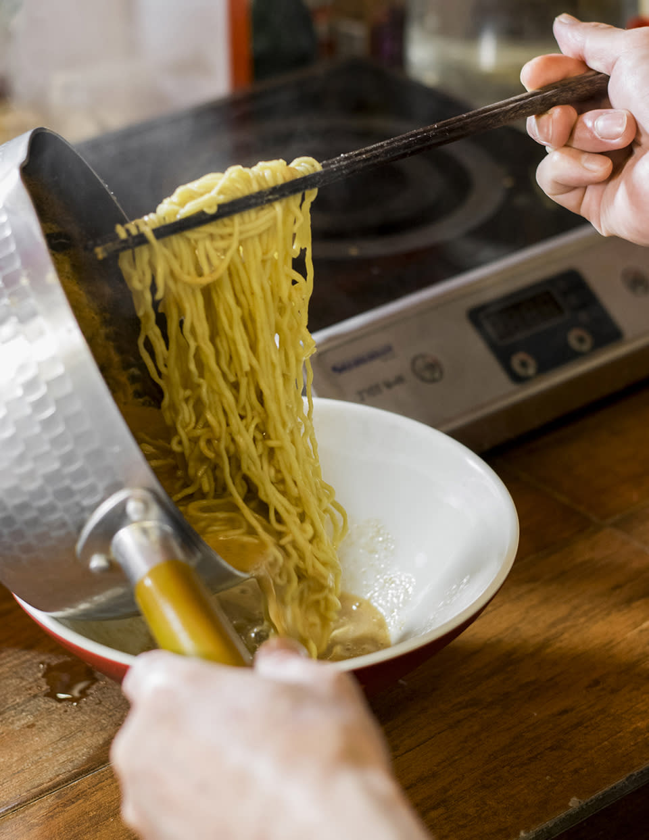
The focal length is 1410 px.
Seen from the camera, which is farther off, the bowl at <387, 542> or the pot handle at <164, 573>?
Farther: the bowl
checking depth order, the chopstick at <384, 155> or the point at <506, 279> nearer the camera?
The chopstick at <384, 155>, by the look of it.
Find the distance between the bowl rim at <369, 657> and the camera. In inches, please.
It's roughly 18.9 inches from the lens.
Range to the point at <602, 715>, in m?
I'd say 0.549 meters.
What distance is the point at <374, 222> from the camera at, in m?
I'd estimate 0.783 meters.
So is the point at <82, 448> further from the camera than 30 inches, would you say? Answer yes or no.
No
